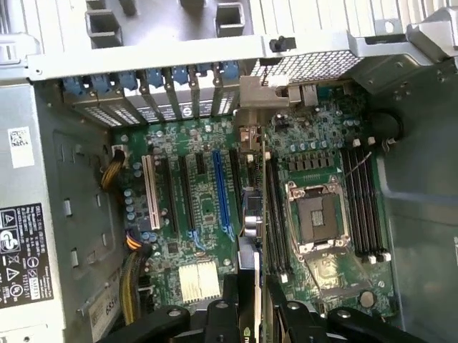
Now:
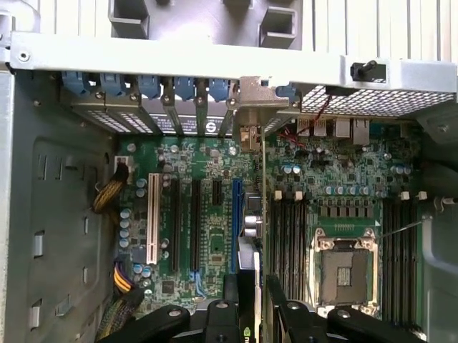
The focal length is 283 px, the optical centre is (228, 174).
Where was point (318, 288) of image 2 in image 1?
[297, 230]
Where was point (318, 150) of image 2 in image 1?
[278, 116]
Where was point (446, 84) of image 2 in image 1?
[342, 44]
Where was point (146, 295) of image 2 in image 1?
[156, 256]
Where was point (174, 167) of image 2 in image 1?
[162, 149]
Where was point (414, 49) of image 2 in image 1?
[352, 19]
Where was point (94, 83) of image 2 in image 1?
[88, 86]
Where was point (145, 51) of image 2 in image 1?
[121, 55]
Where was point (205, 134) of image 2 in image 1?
[183, 118]
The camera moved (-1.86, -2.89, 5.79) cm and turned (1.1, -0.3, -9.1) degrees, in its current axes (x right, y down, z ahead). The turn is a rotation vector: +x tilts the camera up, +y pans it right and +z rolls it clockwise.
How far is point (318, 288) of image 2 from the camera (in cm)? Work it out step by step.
In image 1: (297, 230)
Lens distortion: small
Without the rotation = (297, 230) rotated by (-1.1, 0.3, 9.1) degrees = (289, 246)
Shift in y = 246 − 288 = -42 px
Pixels from centre = 246 − 174 = 72 px
Depth = (focal length × move down − pixels from centre × move ahead) ÷ shift = (283 × (-2.89) − 72 × 5.79) ÷ (-42) = (-817.87 − 416.88) ÷ (-42) = -1234.75 ÷ (-42) = 29.4 cm
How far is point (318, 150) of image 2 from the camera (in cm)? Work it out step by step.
In image 1: (278, 116)
Lens distortion: small
Without the rotation = (278, 116) rotated by (-1.1, 0.3, 9.1) degrees = (287, 130)
Shift in x = 287 − 318 = -31 px
Pixels from centre = 287 − 228 = 59 px
Depth = (focal length × move right − pixels from centre × move ahead) ÷ shift = (283 × (-1.86) − 59 × 5.79) ÷ (-31) = (-526.38 − 341.61) ÷ (-31) = -867.99 ÷ (-31) = 28.0 cm
